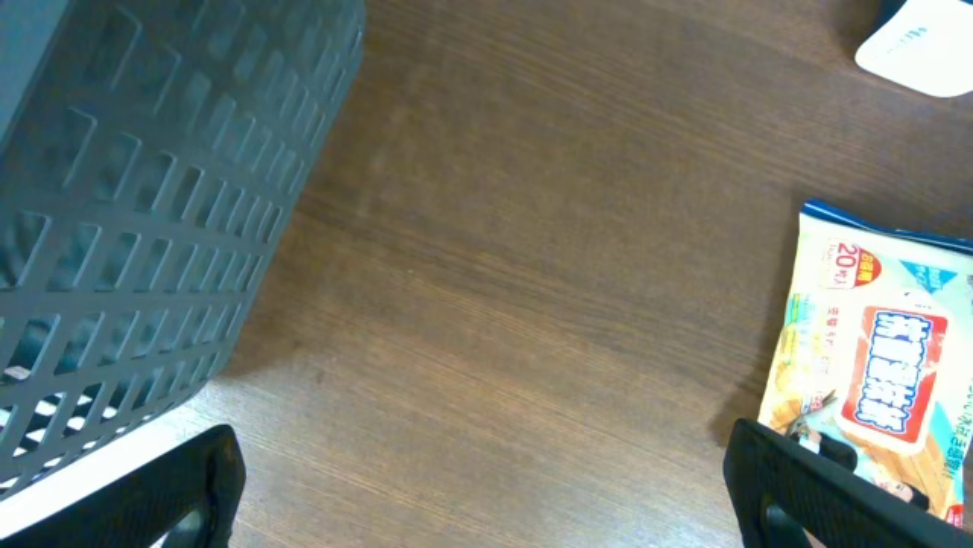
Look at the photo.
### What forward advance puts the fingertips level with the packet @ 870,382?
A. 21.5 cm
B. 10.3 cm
A

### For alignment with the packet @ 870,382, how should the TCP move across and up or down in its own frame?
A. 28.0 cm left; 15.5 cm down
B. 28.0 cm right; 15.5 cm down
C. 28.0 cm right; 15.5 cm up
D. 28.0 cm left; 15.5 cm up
B

